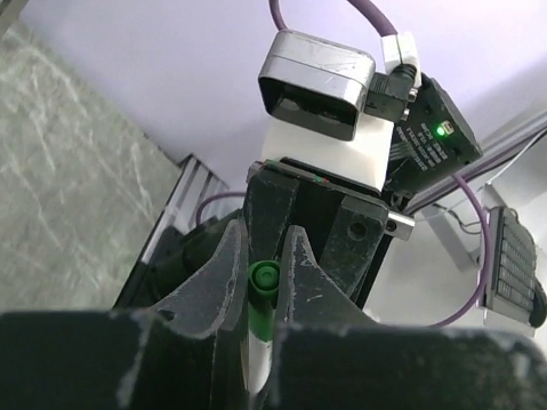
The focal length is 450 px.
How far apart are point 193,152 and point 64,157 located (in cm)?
25.8

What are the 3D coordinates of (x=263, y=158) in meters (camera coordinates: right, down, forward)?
(-0.005, -0.022, 0.211)

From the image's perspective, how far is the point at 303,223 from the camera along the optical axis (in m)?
0.201

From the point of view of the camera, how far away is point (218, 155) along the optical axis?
775 millimetres

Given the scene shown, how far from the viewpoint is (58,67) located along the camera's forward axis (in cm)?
62.4

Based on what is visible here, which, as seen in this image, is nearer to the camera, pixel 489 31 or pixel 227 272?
pixel 227 272

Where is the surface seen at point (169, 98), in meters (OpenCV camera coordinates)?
(-0.168, -0.172, 0.721)

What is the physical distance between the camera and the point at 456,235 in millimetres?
794

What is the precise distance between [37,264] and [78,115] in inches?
9.46

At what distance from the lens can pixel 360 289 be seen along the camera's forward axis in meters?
0.199

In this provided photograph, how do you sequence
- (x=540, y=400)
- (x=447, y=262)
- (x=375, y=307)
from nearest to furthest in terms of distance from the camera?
(x=540, y=400) < (x=447, y=262) < (x=375, y=307)

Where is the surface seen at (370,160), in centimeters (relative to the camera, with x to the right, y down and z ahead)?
(4.3, -2.0, 19.6)

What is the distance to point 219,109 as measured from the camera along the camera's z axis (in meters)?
0.727

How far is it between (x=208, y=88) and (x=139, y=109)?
0.398ft

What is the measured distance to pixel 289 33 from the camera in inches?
6.57

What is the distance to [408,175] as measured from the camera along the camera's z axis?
254mm

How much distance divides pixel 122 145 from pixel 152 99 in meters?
0.117

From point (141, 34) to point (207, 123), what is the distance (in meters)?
0.169

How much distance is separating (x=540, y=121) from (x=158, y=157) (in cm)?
59.4

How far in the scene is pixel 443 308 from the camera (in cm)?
94.0

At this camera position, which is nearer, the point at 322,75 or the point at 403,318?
the point at 322,75

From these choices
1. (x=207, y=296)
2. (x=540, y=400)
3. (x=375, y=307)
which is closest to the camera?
(x=540, y=400)

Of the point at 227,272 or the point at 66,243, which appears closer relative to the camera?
the point at 227,272
